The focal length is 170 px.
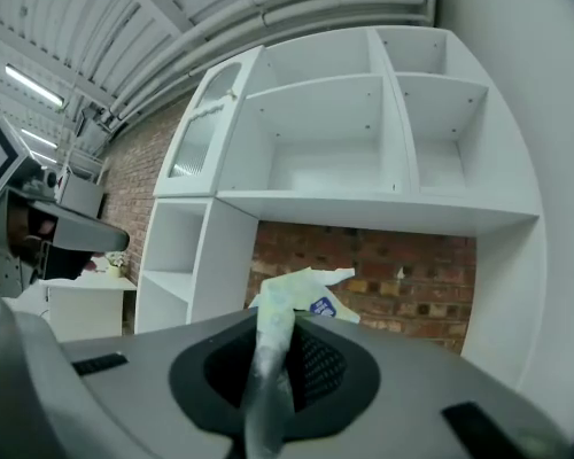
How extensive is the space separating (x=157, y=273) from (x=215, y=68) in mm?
877

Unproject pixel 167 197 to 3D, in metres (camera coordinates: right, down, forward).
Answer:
(-0.379, -0.098, 0.472)

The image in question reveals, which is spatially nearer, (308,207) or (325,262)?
(308,207)

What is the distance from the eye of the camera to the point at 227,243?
45.6 centimetres

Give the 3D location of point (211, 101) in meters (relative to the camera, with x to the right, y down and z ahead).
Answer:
(-0.263, -0.453, 0.491)

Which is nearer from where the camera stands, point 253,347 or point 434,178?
point 253,347

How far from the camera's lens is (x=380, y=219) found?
375 mm

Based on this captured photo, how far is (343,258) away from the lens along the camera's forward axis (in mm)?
566

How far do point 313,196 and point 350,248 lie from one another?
0.329 meters

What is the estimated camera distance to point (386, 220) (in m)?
0.378

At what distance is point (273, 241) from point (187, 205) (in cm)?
33.4

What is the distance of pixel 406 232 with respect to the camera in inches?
20.05

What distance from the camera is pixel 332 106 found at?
1.388 feet

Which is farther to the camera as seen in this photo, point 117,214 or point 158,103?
point 158,103

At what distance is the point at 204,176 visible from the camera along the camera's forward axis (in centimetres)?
39.6

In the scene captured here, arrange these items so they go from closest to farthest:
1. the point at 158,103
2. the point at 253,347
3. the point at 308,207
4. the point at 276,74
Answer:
1. the point at 253,347
2. the point at 308,207
3. the point at 276,74
4. the point at 158,103

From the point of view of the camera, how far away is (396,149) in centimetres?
29.5

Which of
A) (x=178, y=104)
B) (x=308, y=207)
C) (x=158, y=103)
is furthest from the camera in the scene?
(x=158, y=103)

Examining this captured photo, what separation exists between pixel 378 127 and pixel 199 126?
0.572 metres

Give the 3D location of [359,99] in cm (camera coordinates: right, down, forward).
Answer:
(20.1, -34.8, 38.0)

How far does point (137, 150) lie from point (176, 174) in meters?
1.746

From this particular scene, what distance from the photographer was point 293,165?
1.993 ft

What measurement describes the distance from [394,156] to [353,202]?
0.488 ft
